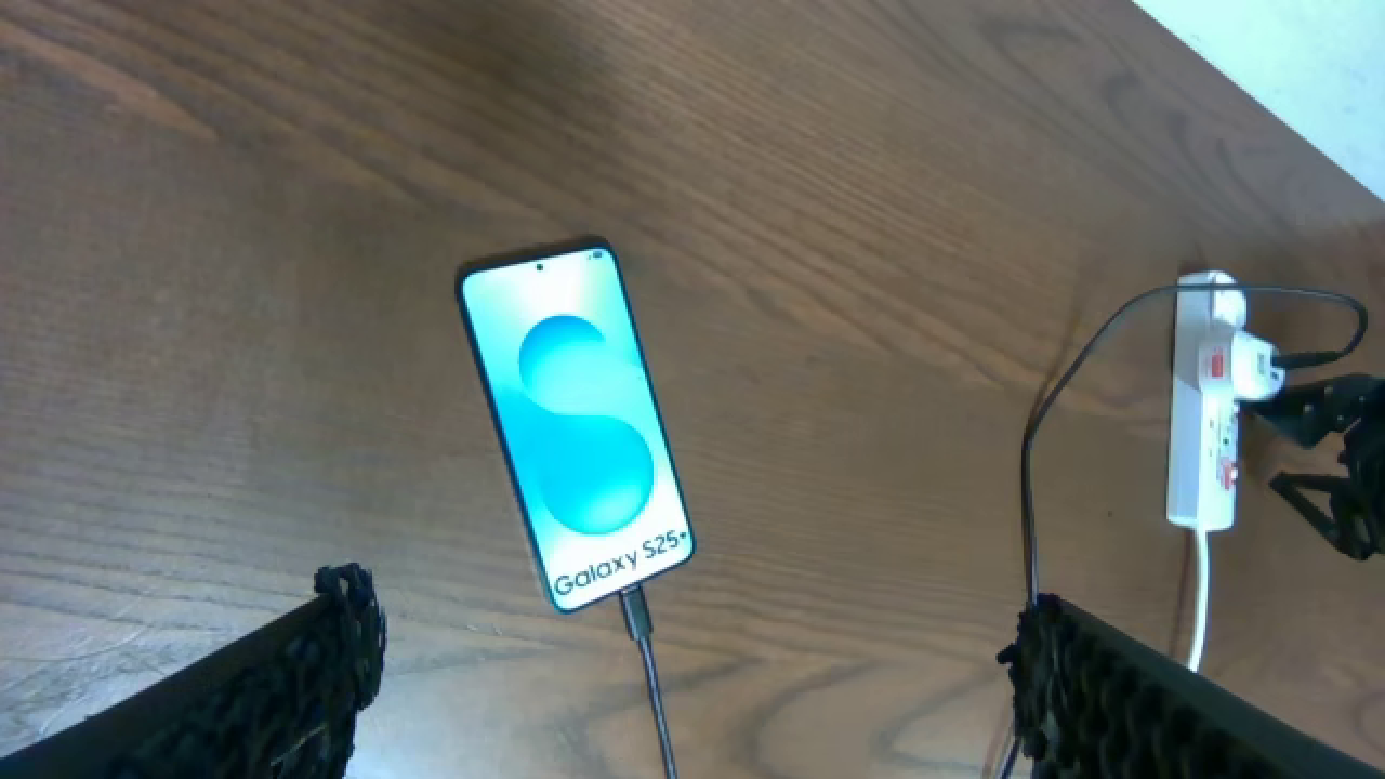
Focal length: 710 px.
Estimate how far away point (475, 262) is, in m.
0.308
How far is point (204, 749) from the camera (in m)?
0.068
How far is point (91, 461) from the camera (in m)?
0.242
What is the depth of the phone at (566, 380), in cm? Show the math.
Real size: about 16.0 cm
Edge pixels: (529, 250), (625, 587)
Size in the image = sqrt((625 - 529)^2 + (587 - 250)^2) = 350 px
Depth = focal length * real size / size in the image = 710 * 16.0 / 350 = 32.5 cm
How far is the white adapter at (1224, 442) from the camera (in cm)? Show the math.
Real size: about 19.0 cm
Edge pixels: (1221, 529), (1232, 290)
Size in the image = sqrt((1232 - 1221)^2 + (529 - 290)^2) = 239 px
Depth = focal length * real size / size in the image = 710 * 19.0 / 239 = 56.4 cm
